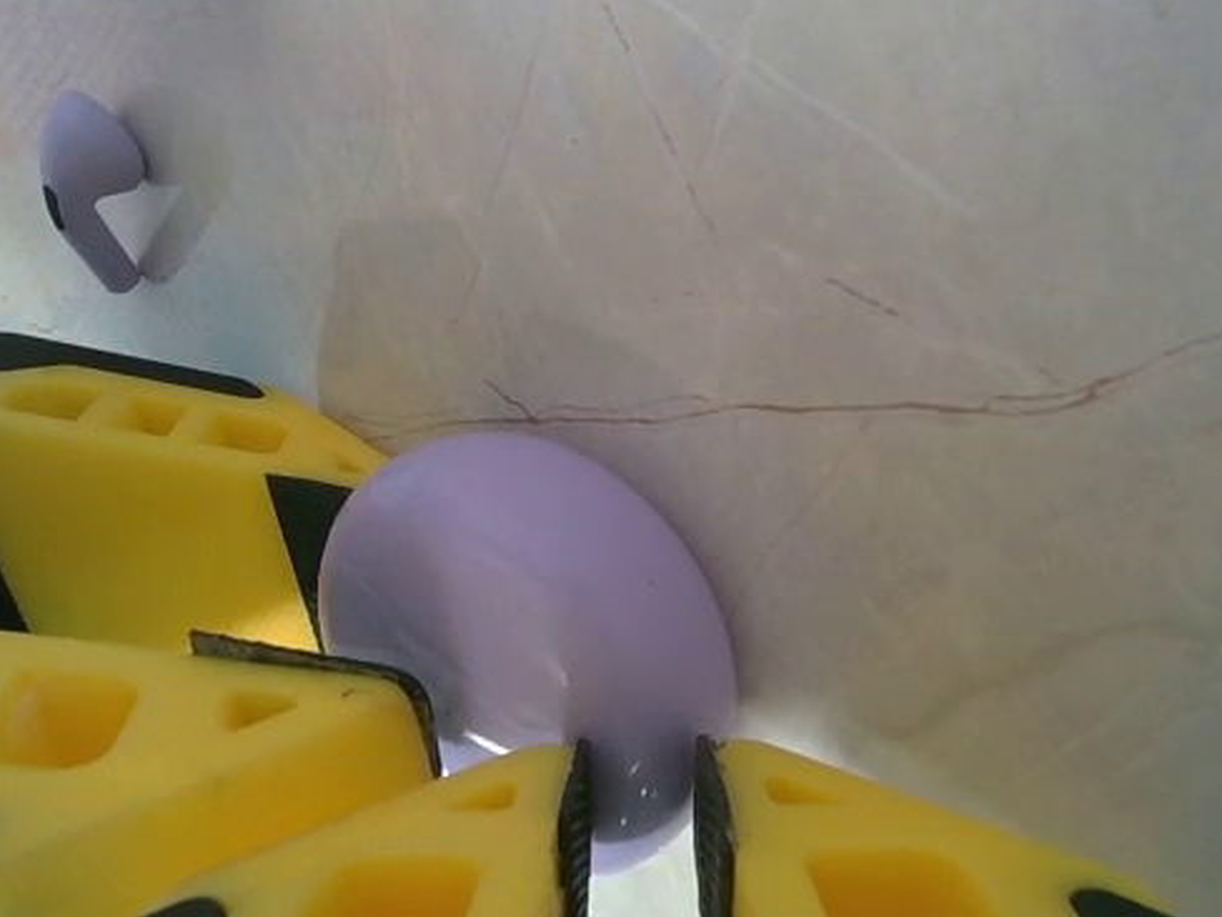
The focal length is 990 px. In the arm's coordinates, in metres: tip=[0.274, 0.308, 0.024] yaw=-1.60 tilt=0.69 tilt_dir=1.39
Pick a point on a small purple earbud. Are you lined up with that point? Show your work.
Small purple earbud: at (91, 159)
Spot straight below the gripper: (647, 786)
Gap right in the image ≈ -0.108 m
Gap up in the image ≈ 0.052 m
Image right, in the arm's axes = (cos(yaw), sin(yaw)) = (cos(-1.60), sin(-1.60)) = (-0.029, -1.000)
Image up, in the arm's axes = (-sin(yaw), cos(yaw)) = (1.000, -0.029)
Move = gap right * image right + gap up * image up = -0.108 * (-0.029, -1.000) + 0.052 * (1.000, -0.029) = (0.055, 0.106) m
New position = tip + move = (0.274, 0.308) + (0.055, 0.106) = (0.329, 0.414) m
Distance to move = sqrt(0.055^2 + 0.106^2) = 0.119 m
Lined up (within 0.02 m)? 0.119 >= 0.02, so no
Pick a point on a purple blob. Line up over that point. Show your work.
Purple blob: at (497, 567)
Spot straight below the gripper: (647, 786)
Gap right in the image ≈ -0.017 m
Gap up in the image ≈ 0.020 m
Image right, in the arm's axes = (cos(yaw), sin(yaw)) = (cos(-1.60), sin(-1.60)) = (-0.029, -1.000)
Image up, in the arm's axes = (-sin(yaw), cos(yaw)) = (1.000, -0.029)
Move = gap right * image right + gap up * image up = -0.017 * (-0.029, -1.000) + 0.020 * (1.000, -0.029) = (0.020, 0.016) m
New position = tip + move = (0.274, 0.308) + (0.020, 0.016) = (0.294, 0.324) m
Distance to move = sqrt(0.020^2 + 0.016^2) = 0.026 m
Lined up before moving (within 0.02 m)? 0.026 >= 0.02, so no
